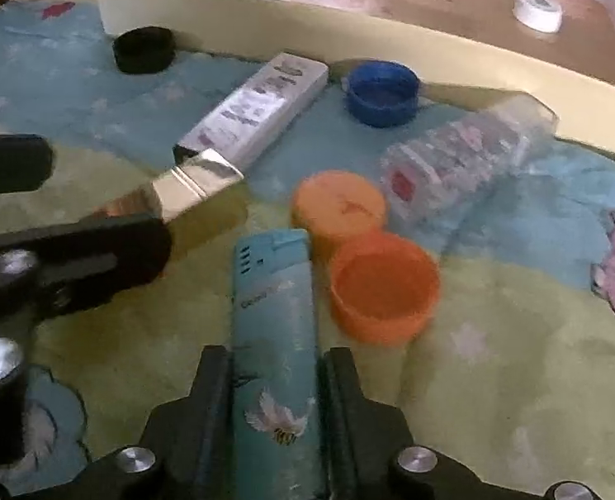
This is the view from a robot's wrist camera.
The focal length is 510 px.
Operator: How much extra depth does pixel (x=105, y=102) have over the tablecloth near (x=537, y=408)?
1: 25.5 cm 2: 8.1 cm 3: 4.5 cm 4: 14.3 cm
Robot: 2
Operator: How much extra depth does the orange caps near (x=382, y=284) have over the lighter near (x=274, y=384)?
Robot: 2.5 cm
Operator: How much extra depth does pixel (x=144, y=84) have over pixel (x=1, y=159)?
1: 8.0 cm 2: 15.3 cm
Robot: 1
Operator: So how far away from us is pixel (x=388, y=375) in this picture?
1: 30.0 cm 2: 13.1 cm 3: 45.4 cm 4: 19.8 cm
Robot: 2
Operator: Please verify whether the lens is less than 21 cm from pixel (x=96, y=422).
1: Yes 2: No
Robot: 1
